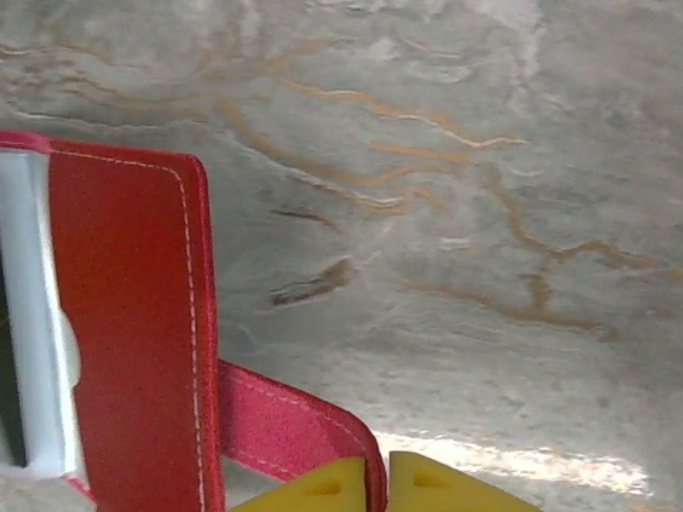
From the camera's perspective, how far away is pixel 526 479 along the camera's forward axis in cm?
12.4

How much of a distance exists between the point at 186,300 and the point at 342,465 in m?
0.057

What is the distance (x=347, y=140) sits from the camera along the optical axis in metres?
0.128

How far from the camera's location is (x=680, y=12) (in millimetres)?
102

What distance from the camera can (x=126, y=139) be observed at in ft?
0.489

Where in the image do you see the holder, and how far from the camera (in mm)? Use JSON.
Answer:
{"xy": [127, 334], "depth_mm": 138}

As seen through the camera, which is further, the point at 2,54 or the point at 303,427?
the point at 2,54

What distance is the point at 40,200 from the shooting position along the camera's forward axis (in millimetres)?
147

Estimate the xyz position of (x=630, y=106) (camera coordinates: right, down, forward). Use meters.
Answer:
(0.057, -0.029, 0.107)

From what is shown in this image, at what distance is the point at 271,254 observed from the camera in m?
0.139

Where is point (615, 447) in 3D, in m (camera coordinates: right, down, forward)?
(0.060, 0.042, 0.116)

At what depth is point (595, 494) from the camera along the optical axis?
119 millimetres

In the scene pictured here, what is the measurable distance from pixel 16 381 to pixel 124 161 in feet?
0.239

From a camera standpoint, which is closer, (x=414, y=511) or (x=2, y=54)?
(x=414, y=511)

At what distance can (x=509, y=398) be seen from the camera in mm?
123

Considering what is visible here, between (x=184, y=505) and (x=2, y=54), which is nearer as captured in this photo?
(x=184, y=505)

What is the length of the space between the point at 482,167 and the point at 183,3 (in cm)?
8.2

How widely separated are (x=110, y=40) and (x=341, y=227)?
0.078 m
